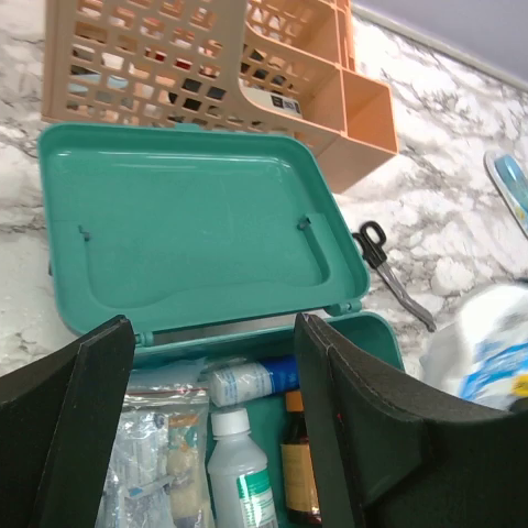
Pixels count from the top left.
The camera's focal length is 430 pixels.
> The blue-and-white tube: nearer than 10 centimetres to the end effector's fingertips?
No.
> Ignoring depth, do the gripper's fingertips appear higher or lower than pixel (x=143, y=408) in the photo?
Higher.
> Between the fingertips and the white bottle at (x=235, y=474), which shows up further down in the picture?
The white bottle at (x=235, y=474).
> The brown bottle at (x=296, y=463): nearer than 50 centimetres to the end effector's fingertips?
Yes.
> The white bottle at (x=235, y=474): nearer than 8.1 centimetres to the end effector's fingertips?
No.
